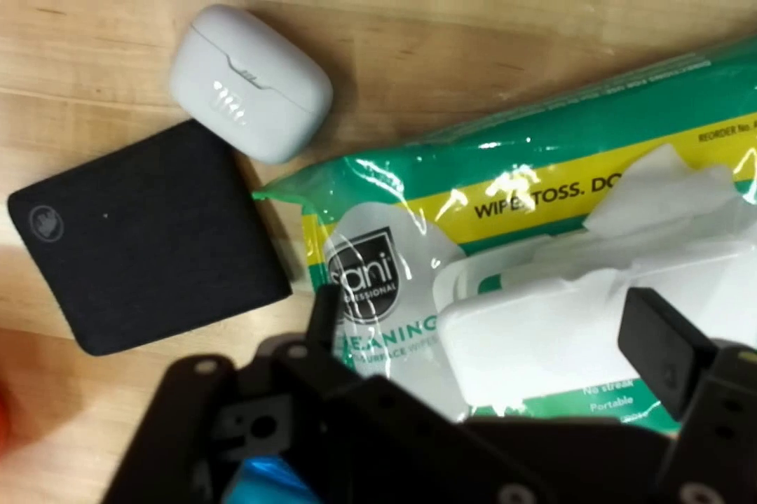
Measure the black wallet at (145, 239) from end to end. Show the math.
Real size ≈ 9.0 cm
Edges: (110, 154), (184, 331)
Apparent size = √((184 − 110)² + (331 − 154)²) = 192 px
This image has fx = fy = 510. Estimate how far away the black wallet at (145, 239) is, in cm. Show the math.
Distance = focal length × real size ÷ apparent size = 510 × 9.0 ÷ 192 = 23.9 cm
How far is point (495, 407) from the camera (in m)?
0.21
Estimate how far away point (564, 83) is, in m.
0.22
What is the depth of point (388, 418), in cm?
8.7
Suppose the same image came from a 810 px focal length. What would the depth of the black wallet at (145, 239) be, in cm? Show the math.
Distance = focal length × real size ÷ apparent size = 810 × 9.0 ÷ 192 = 38.0 cm
